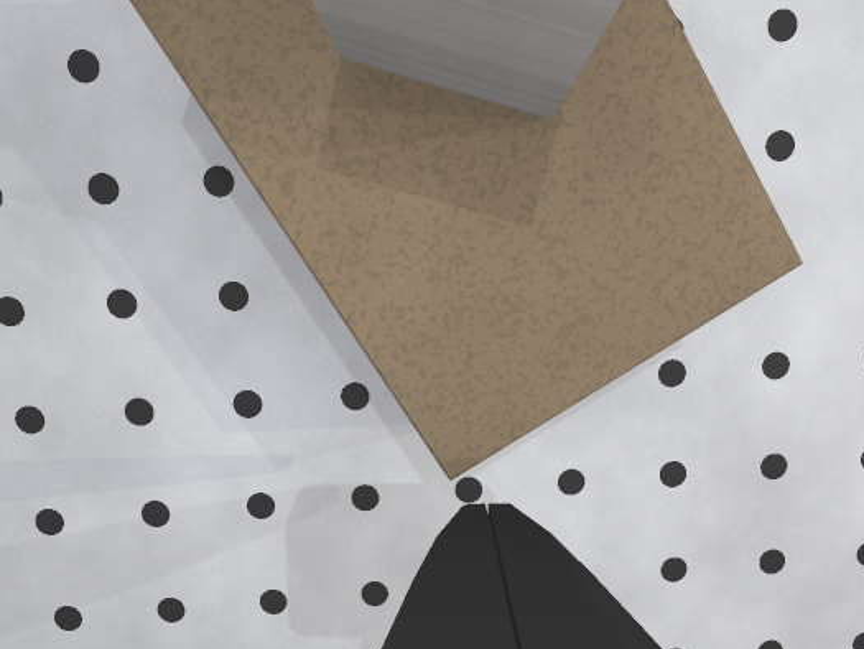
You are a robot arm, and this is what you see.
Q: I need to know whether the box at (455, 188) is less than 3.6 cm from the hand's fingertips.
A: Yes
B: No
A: B
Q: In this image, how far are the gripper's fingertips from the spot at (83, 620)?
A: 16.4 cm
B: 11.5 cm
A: A
